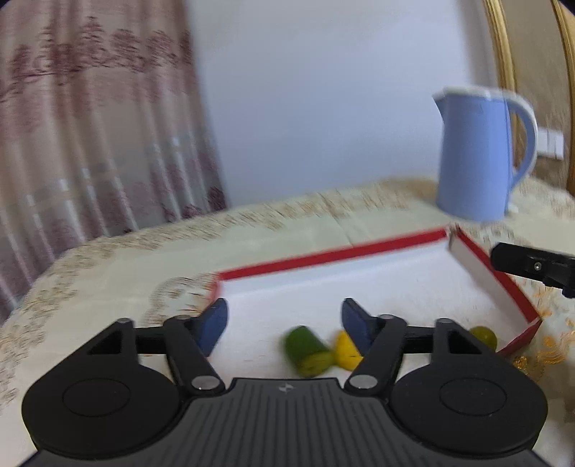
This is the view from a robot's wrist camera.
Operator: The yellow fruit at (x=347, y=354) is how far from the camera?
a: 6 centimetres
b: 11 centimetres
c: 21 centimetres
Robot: c
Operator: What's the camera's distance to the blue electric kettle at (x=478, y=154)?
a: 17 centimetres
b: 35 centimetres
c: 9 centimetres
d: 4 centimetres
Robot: b
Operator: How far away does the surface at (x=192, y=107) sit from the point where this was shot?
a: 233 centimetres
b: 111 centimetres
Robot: b
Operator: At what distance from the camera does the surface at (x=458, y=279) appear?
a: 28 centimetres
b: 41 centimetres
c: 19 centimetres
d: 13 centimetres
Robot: a
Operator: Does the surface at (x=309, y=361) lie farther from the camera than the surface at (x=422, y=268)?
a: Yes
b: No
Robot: b
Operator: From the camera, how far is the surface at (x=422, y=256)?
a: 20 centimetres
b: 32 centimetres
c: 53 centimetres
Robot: b
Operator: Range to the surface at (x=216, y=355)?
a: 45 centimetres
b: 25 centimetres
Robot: b
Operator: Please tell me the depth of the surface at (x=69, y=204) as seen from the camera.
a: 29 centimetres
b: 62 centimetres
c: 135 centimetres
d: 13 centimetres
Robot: b
